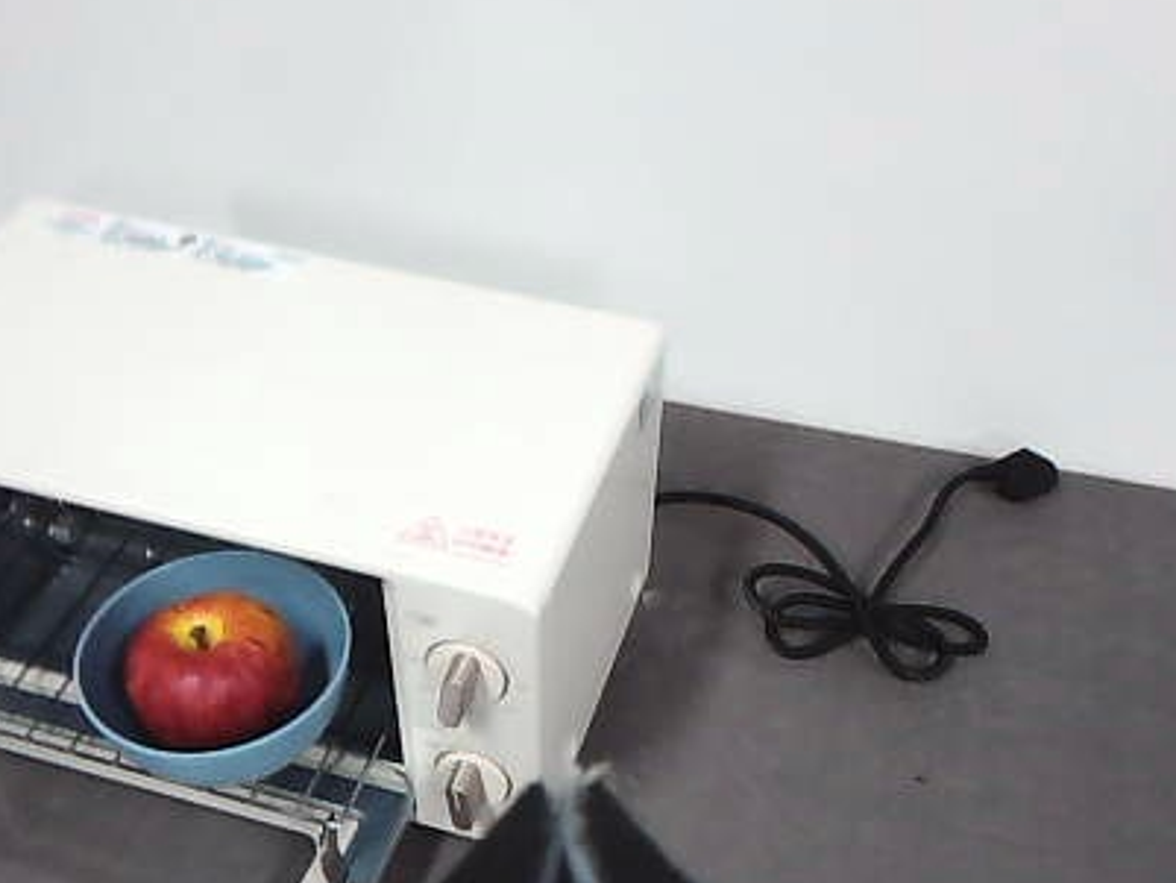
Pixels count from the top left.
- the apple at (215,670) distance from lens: 570mm.
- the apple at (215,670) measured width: 74mm.
